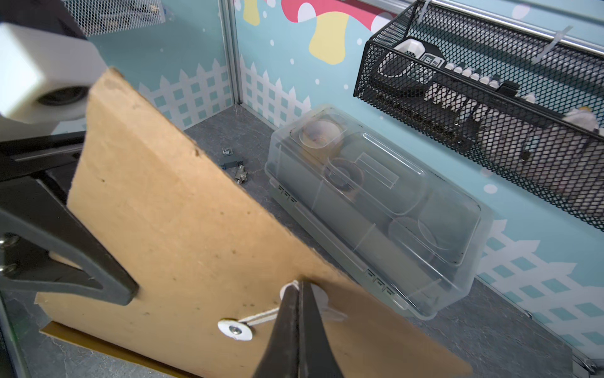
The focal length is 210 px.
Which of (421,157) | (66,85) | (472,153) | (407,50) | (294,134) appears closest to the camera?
(66,85)

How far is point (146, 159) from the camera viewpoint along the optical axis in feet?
0.280

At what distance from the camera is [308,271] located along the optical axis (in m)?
0.097

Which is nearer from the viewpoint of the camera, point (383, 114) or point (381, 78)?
point (381, 78)

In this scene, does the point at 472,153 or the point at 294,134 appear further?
the point at 294,134

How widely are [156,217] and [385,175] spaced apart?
1.248 ft

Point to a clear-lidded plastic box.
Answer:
(375, 203)

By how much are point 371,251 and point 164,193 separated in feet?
1.191

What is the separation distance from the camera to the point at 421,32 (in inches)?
13.82

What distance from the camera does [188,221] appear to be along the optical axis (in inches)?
3.74

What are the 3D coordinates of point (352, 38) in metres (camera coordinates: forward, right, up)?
(0.464, 0.121, 0.295)

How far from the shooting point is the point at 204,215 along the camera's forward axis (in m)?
0.092

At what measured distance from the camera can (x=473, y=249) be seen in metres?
0.328

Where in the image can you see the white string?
(261, 315)

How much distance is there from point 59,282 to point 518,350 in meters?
0.742

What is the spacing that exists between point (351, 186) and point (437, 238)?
15.3 cm

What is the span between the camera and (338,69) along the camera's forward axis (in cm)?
52.2

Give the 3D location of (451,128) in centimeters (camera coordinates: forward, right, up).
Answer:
(27.4, 20.1, 6.6)

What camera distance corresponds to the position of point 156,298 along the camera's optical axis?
134 mm
